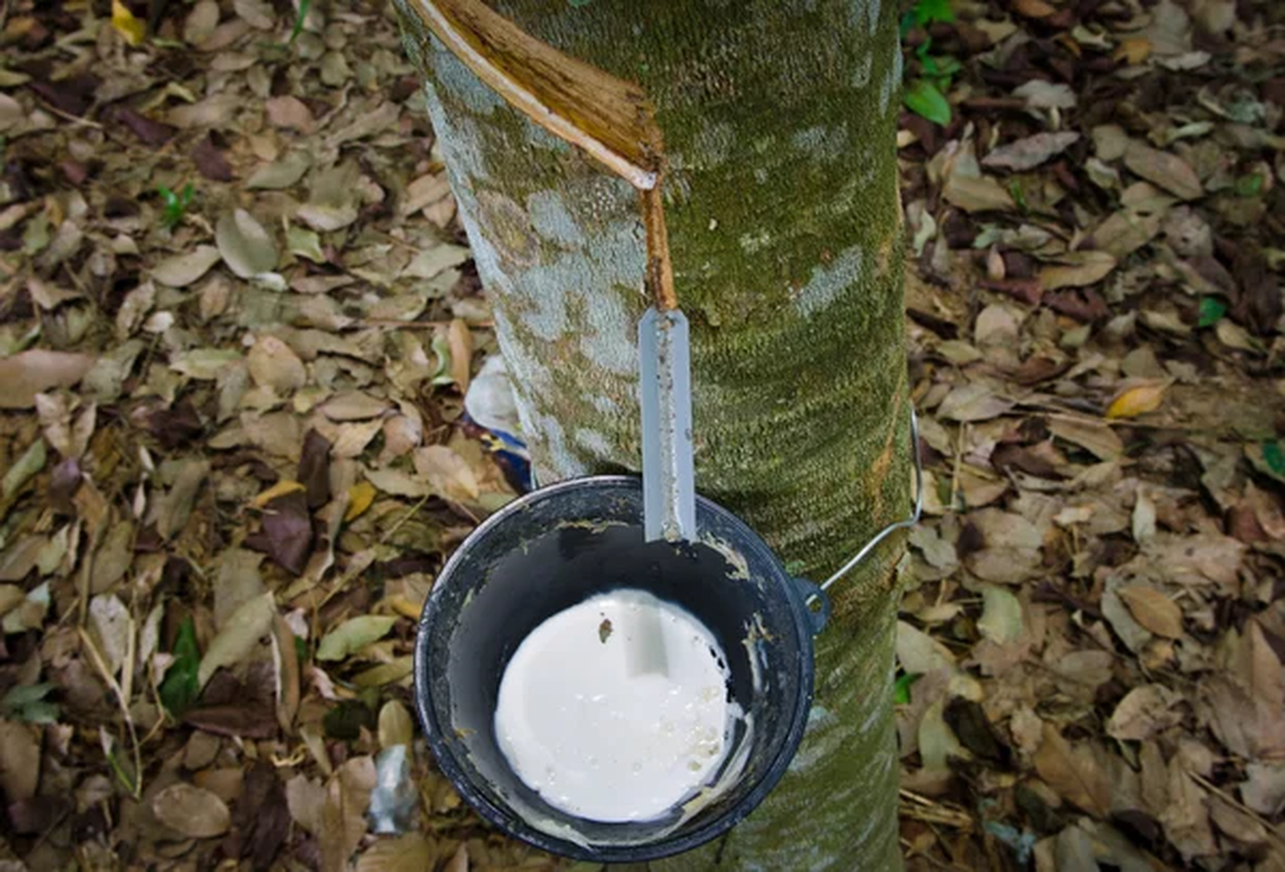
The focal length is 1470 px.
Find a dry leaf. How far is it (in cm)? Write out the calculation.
Position in the image: (1031, 151)
Endpoints: (981, 163), (1078, 136)
Size in pixels = sqrt((1078 - 981)^2 + (163 - 136)^2) = 101 px
Real size ≈ 8.2 cm
Depth = focal length * real size / size in pixels = 1470 * 8.2 / 101 = 119.3 cm
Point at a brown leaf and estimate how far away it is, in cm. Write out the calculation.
Position in the image: (1074, 774)
Endpoints: (1044, 727), (1108, 813)
Size in pixels = sqrt((1108 - 1044)^2 + (813 - 727)^2) = 107 px
Real size ≈ 6.8 cm
Depth = focal length * real size / size in pixels = 1470 * 6.8 / 107 = 93.4 cm
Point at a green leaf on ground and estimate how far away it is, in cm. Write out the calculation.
Position in the image: (183, 671)
Endpoints: (174, 716), (191, 620)
Size in pixels = sqrt((191 - 174)^2 + (716 - 620)^2) = 97 px
Real size ≈ 6.5 cm
Depth = focal length * real size / size in pixels = 1470 * 6.5 / 97 = 98.5 cm
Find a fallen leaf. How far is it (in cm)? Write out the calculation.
Position in the image: (238, 637)
Endpoints: (198, 682), (273, 598)
Size in pixels = sqrt((273 - 198)^2 + (682 - 598)^2) = 113 px
Real size ≈ 7.6 cm
Depth = focal length * real size / size in pixels = 1470 * 7.6 / 113 = 98.9 cm
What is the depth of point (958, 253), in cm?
117.3
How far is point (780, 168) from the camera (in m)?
0.59
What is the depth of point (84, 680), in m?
0.99
